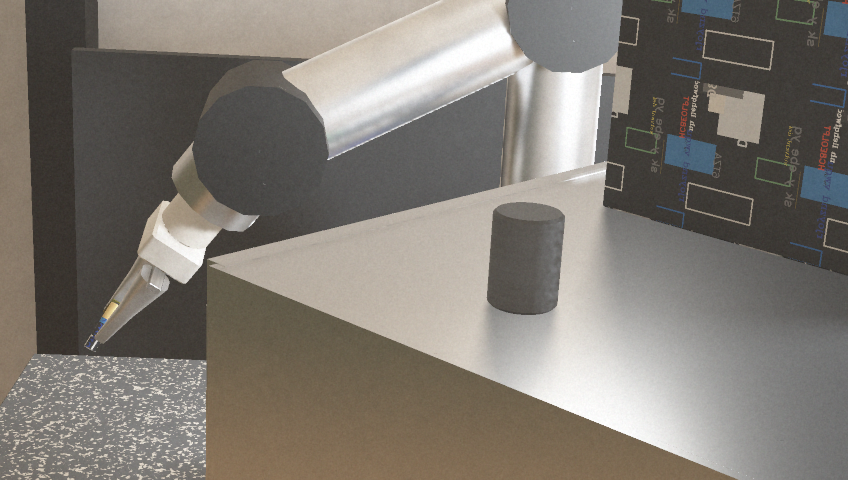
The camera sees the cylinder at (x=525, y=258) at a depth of 18.6 in.
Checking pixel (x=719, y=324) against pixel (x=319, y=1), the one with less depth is pixel (x=719, y=324).
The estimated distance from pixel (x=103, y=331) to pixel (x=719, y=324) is 29.1 in.
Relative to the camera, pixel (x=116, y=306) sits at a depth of 45.2 in.
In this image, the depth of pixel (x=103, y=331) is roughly 44.1 in.
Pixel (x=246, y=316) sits 19.8 in from the camera.
